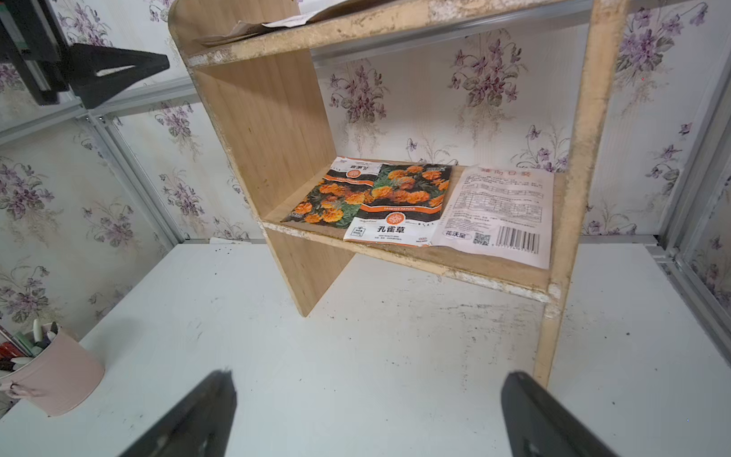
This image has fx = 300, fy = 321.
Q1. Pick the nearer of point (668, 332) and point (347, 275).
A) point (668, 332)
B) point (347, 275)
A1. A

Q2. How far into the scene is point (26, 446), counting from the camera?
A) 34 centimetres
B) 49 centimetres
C) 107 centimetres
D) 72 centimetres
A2. B

Q3. Depth reading at point (371, 247)?
A) 15 centimetres
B) 10 centimetres
C) 35 centimetres
D) 23 centimetres
A3. C

